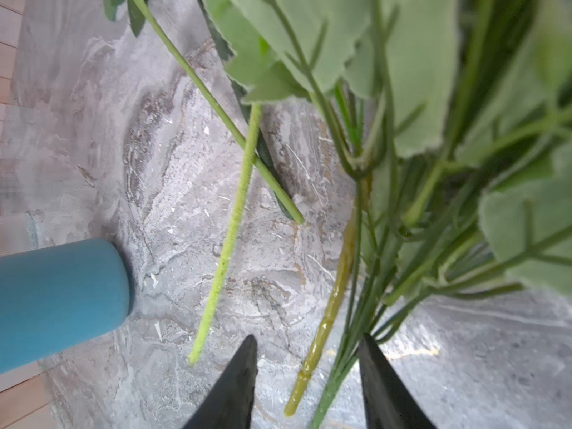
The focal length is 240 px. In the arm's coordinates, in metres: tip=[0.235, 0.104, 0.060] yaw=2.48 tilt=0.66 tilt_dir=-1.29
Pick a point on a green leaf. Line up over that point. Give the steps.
Green leaf: at (277, 85)
Going straight down, the gripper lands at: (346, 300)
Offset right in the picture: about -0.007 m
Offset up in the picture: about 0.092 m
Picture right, in the arm's axes = (cos(yaw), sin(yaw)) = (cos(2.48), sin(2.48)) = (-0.789, 0.614)
Picture up, in the arm's axes = (-sin(yaw), cos(yaw)) = (-0.614, -0.789)
Move = offset right * picture right + offset up * picture up = -0.007 * (-0.789, 0.614) + 0.092 * (-0.614, -0.789) = (-0.051, -0.077) m
Goal = tip + move = (0.235, 0.104) + (-0.051, -0.077) = (0.184, 0.027) m
Distance to move = sqrt((-0.051)^2 + (-0.077)^2) = 0.092 m
Lined up before the move (within 0.02 m)? 0.092 >= 0.02, so no
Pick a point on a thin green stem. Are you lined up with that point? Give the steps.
Thin green stem: at (250, 145)
Going straight down, the gripper lands at: (346, 300)
Offset right in the picture: about -0.051 m
Offset up in the picture: about 0.080 m
Picture right, in the arm's axes = (cos(yaw), sin(yaw)) = (cos(2.48), sin(2.48)) = (-0.789, 0.614)
Picture up, in the arm's axes = (-sin(yaw), cos(yaw)) = (-0.614, -0.789)
Move = offset right * picture right + offset up * picture up = -0.051 * (-0.789, 0.614) + 0.080 * (-0.614, -0.789) = (-0.009, -0.094) m
Goal = tip + move = (0.235, 0.104) + (-0.009, -0.094) = (0.226, 0.010) m
Distance to move = sqrt((-0.009)^2 + (-0.094)^2) = 0.094 m
Lined up (within 0.02 m)? 0.094 >= 0.02, so no
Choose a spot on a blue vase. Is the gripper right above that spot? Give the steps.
Blue vase: at (55, 294)
Going straight down, the gripper lands at: (346, 300)
Offset right in the picture: about -0.241 m
Offset up in the picture: about -0.028 m (measured in the arm's xy plane; from this camera angle, the point appears above the landing spot)
Picture right, in the arm's axes = (cos(yaw), sin(yaw)) = (cos(2.48), sin(2.48)) = (-0.789, 0.614)
Picture up, in the arm's axes = (-sin(yaw), cos(yaw)) = (-0.614, -0.789)
Move = offset right * picture right + offset up * picture up = -0.241 * (-0.789, 0.614) + (-0.028) * (-0.614, -0.789) = (0.207, -0.126) m
Goal = tip + move = (0.235, 0.104) + (0.207, -0.126) = (0.442, -0.022) m
Distance to move = sqrt(0.207^2 + (-0.126)^2) = 0.242 m
Lined up (within 0.02 m)? 0.242 >= 0.02, so no
